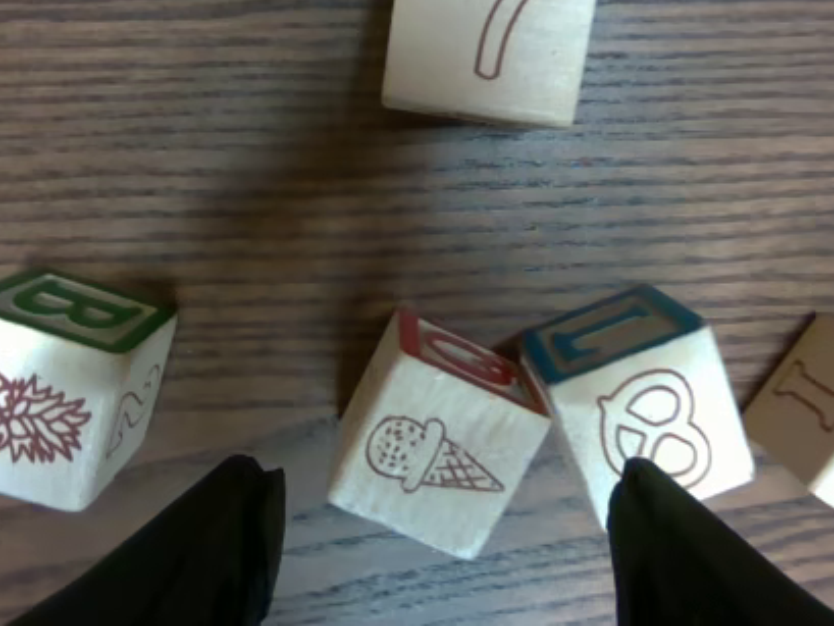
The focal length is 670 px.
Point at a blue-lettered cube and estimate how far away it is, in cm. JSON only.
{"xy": [624, 361], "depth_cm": 11.1}
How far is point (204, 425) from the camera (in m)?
0.14
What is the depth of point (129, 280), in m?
0.14
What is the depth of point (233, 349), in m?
0.14
